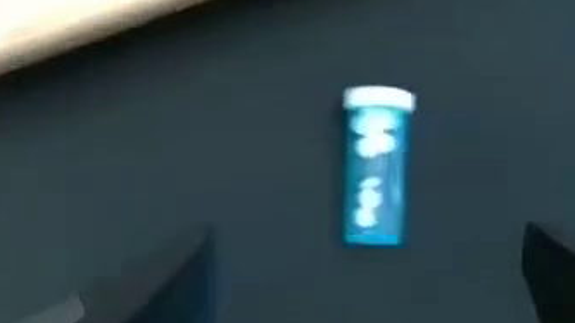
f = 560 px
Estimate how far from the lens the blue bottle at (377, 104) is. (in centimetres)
Somewhere near 24.4cm.
